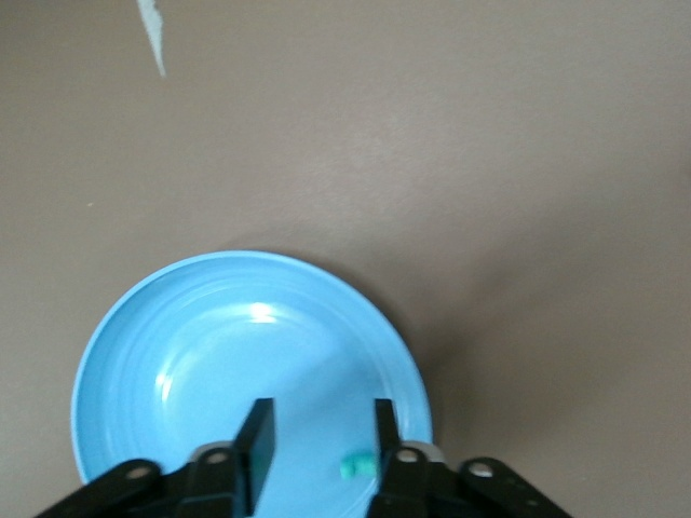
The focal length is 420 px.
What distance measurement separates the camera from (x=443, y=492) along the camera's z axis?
0.352 ft

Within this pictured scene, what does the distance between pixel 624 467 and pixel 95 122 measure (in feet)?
1.177

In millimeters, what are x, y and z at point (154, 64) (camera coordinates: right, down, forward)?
(-110, -114, 236)

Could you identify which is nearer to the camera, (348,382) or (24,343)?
(348,382)

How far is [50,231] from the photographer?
24.9cm

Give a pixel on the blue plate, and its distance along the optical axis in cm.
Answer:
(161, 356), 24.2 cm

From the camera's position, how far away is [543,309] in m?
0.228

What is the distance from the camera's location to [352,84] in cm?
22.8

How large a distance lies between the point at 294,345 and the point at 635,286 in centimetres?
18.9

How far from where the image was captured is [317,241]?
0.235 m

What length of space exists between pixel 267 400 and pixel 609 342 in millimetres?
185

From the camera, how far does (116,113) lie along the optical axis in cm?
24.0

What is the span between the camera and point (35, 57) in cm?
24.2

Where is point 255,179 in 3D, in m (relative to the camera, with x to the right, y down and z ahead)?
(-0.053, -0.047, 0.236)

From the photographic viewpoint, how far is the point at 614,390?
8.97 inches

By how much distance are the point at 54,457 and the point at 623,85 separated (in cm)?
39.3

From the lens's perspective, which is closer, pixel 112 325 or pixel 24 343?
pixel 112 325
